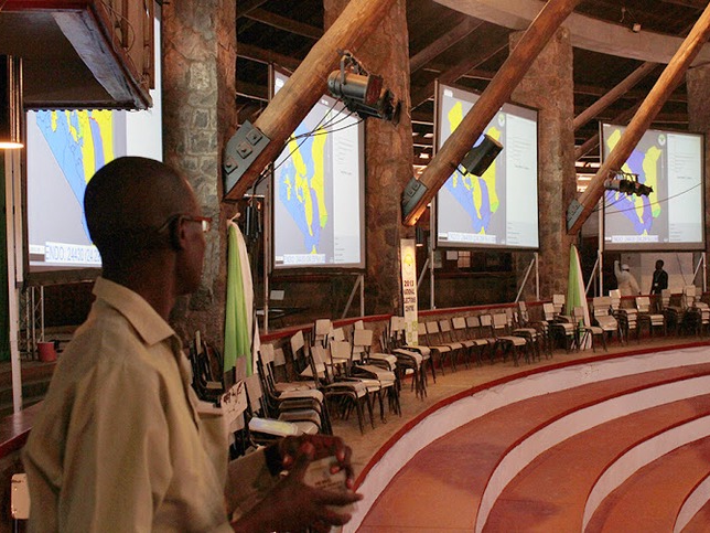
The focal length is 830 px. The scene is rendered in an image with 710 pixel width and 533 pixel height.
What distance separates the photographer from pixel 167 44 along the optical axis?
615 cm

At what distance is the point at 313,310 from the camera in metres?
12.7

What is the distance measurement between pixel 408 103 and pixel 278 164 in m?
3.39

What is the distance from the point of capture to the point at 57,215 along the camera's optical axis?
173 inches

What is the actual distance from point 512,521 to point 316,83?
3583 mm

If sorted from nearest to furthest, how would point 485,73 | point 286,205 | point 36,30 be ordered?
1. point 36,30
2. point 286,205
3. point 485,73

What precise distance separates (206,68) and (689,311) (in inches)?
411

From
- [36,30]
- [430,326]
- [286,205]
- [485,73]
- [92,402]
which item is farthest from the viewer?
[485,73]

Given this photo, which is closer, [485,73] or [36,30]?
[36,30]

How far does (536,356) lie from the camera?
36.3 ft

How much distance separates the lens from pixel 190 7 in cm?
608

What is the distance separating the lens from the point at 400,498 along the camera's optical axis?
5.21m

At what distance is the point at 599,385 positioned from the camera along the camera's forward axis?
32.2ft

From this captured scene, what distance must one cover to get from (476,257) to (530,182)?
6273 millimetres

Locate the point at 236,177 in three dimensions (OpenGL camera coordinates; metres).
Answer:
(-0.88, 0.66, -6.17)

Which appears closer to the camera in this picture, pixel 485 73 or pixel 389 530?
pixel 389 530

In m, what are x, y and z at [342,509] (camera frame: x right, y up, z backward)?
(-0.02, -0.36, -1.24)

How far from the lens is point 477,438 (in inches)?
269

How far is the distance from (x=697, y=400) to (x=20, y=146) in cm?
862

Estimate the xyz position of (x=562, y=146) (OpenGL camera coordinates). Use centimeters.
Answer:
(339, 196, -1357)

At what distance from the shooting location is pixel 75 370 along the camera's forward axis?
1.03 meters

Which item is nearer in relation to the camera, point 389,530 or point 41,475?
point 41,475

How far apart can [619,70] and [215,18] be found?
1396cm
